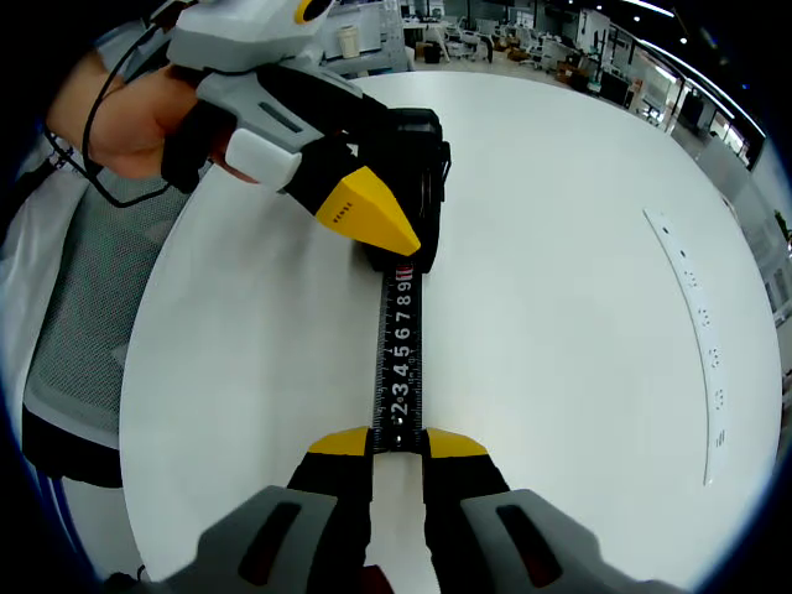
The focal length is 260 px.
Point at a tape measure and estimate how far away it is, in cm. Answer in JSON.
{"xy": [397, 426], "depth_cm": 11.2}
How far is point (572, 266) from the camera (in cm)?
16.2
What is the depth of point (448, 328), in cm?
15.1
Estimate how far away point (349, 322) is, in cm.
15.8
